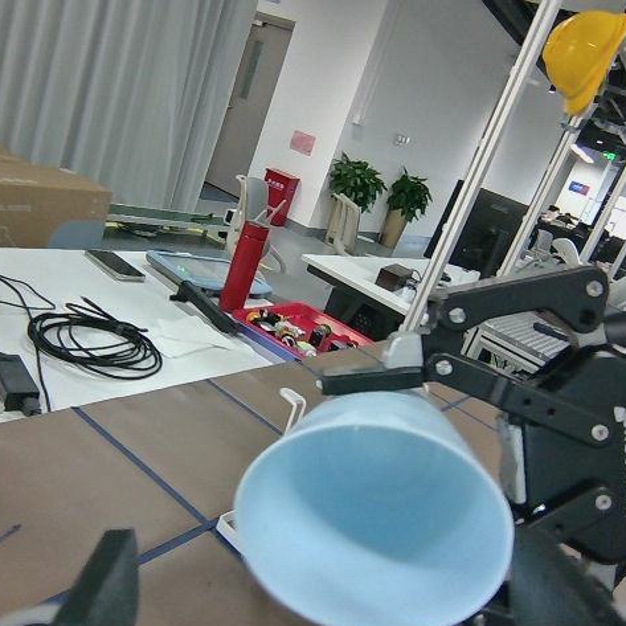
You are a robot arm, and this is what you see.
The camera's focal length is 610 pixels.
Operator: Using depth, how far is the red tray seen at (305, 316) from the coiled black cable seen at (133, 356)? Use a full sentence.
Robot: The 3D distance between the red tray seen at (305, 316) and the coiled black cable seen at (133, 356) comes to 0.586 metres.
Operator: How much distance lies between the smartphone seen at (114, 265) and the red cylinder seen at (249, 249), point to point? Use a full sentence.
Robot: The Euclidean distance from the smartphone seen at (114, 265) to the red cylinder seen at (249, 249) measures 0.332 metres.
